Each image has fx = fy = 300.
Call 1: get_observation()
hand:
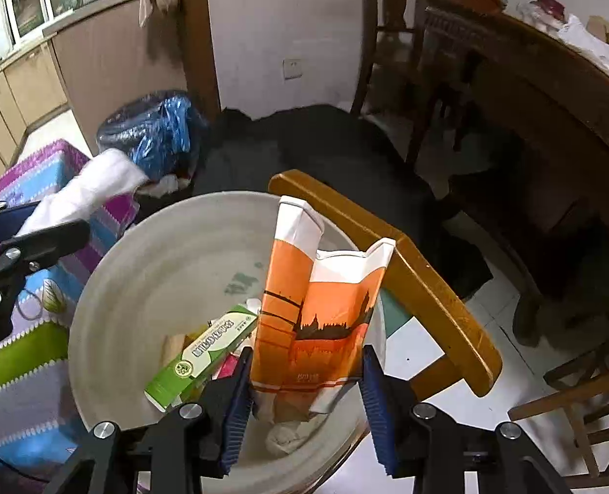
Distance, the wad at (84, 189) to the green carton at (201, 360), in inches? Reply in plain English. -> 9.1 in or so.
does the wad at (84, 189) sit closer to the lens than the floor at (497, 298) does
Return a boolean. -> true
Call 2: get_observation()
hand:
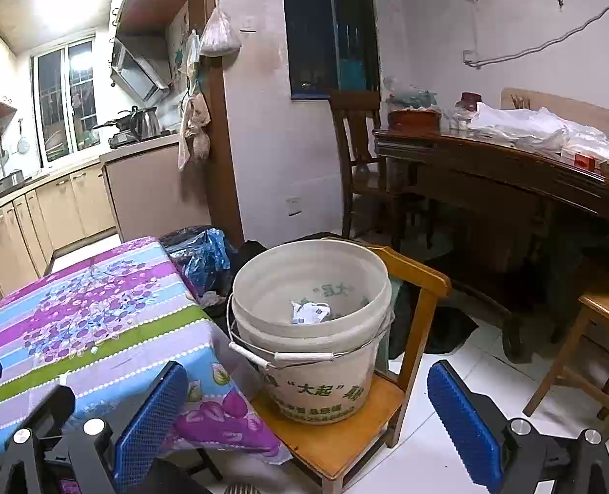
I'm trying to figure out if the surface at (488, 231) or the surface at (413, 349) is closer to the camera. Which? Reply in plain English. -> The nearer one is the surface at (413, 349).
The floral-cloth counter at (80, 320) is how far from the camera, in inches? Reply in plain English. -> 17.0 in from the camera.
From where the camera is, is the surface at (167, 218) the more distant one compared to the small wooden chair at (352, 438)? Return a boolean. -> true
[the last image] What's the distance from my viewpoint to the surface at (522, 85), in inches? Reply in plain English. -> Approximately 47.3 in.
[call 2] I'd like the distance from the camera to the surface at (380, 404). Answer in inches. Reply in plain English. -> About 20.3 in from the camera.
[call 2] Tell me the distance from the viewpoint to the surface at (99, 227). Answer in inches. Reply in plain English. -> Looks like 98.5 in.
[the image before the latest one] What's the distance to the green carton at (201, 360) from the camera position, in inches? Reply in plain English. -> 11.9 in from the camera.
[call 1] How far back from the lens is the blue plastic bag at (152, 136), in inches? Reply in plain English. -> That's 32.6 in.
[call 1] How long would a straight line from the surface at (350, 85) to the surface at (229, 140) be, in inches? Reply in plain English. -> Close to 27.4 in.
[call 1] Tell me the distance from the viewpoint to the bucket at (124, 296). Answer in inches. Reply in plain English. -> 9.9 in.
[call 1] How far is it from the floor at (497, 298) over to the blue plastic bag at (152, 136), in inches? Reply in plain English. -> I get 48.6 in.
